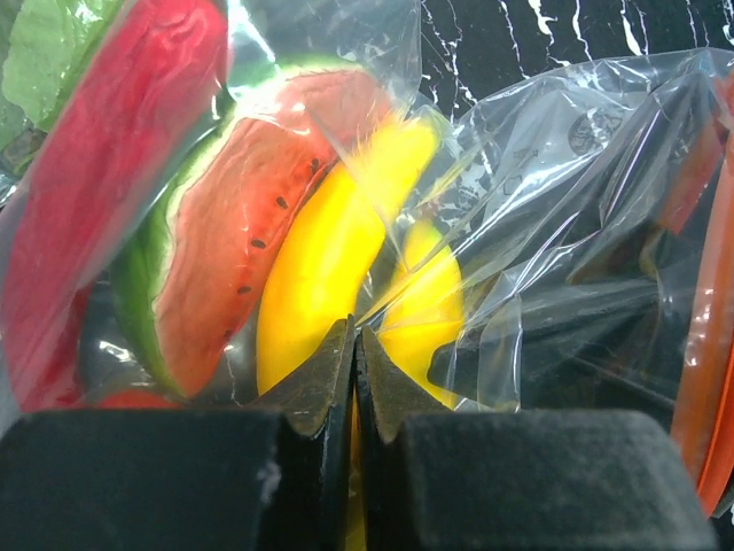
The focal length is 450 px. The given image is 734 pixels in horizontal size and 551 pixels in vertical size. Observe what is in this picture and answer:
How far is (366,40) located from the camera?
21.5cm

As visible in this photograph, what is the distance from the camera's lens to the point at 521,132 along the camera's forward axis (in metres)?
0.233

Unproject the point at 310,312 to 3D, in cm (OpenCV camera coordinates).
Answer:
(-1.6, 1.1, 15.1)

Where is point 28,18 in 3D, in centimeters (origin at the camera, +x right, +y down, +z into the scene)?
(-8.6, -6.8, 11.6)

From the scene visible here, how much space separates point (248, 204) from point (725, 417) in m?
0.145

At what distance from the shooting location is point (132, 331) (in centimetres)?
13.8

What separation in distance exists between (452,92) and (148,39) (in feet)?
0.505

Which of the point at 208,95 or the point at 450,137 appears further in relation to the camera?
the point at 450,137

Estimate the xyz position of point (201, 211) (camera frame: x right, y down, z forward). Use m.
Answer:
(-0.048, -0.020, 0.137)

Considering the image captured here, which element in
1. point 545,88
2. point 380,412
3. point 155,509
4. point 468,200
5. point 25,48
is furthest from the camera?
point 545,88

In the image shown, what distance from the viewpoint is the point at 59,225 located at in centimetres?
12.2

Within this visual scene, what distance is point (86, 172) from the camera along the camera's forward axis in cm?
12.1

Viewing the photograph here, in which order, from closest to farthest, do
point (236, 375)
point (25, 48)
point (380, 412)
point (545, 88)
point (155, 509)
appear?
1. point (155, 509)
2. point (380, 412)
3. point (25, 48)
4. point (236, 375)
5. point (545, 88)

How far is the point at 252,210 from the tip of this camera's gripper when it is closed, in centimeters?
5.4

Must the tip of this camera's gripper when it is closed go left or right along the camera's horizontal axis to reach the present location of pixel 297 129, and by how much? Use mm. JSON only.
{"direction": "left", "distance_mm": 20}

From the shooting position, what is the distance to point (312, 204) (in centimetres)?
16.6

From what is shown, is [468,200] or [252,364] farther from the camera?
[468,200]

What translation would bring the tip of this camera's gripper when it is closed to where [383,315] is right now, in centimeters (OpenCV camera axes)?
(1.1, -0.6, 1.6)

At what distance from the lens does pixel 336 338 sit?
5.07 inches

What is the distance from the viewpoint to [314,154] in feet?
0.544

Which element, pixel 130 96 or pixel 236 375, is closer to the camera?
pixel 130 96

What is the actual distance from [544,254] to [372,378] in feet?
0.410

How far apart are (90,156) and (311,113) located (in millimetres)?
75

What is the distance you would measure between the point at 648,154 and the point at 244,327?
0.173 meters

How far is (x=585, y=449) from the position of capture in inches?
1.25

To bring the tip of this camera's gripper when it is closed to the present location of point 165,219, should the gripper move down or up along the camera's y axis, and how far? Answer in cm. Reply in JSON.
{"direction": "up", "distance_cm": 3.6}

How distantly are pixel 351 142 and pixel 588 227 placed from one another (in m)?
0.106
